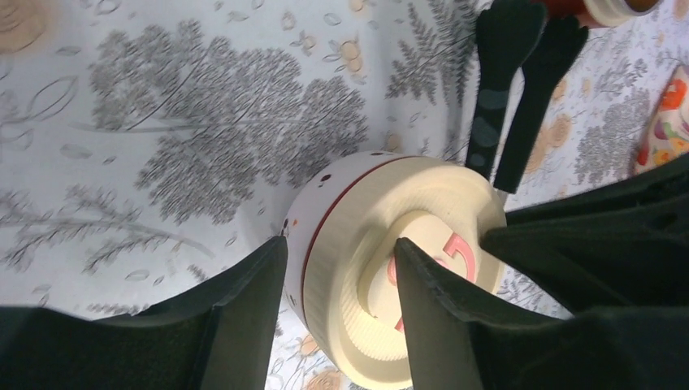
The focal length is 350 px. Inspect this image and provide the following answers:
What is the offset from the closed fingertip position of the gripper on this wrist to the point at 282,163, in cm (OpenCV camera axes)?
(-3.1, -3.7, 3.2)

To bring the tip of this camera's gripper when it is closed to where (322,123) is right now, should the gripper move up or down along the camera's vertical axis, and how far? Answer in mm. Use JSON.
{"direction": "up", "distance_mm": 60}

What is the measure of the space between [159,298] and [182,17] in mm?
127

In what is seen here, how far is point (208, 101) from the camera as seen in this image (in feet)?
0.51

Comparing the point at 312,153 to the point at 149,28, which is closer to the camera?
the point at 149,28

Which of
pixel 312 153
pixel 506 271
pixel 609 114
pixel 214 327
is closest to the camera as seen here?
pixel 214 327

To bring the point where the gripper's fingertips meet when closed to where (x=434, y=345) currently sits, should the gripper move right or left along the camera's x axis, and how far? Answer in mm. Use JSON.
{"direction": "right", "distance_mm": 24}

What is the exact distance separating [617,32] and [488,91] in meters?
0.21

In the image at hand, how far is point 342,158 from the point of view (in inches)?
7.86

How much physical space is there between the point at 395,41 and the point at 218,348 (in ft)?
0.61

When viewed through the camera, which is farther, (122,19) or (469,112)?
(469,112)

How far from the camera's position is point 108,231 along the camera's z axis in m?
0.15

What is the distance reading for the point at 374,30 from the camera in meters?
0.19

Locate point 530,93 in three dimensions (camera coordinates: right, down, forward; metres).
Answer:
(0.133, -0.076, 0.250)

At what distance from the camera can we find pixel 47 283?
0.14 metres

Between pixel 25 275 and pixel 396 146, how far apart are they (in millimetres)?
188

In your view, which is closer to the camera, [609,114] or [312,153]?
[312,153]

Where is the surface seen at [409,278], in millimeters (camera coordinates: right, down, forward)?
(21, 26, 115)

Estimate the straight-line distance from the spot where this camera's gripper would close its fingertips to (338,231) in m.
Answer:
0.01

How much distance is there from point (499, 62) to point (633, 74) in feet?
0.84

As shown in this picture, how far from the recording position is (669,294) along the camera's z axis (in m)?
0.14

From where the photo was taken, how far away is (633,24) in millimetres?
335

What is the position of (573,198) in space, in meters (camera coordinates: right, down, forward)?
(0.110, 0.000, 0.169)

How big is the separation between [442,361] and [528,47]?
0.20 metres

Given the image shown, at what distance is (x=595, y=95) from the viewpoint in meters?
0.33

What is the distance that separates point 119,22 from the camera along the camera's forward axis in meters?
0.13

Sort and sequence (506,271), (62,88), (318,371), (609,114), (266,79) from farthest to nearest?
(609,114) > (506,271) > (318,371) > (266,79) > (62,88)
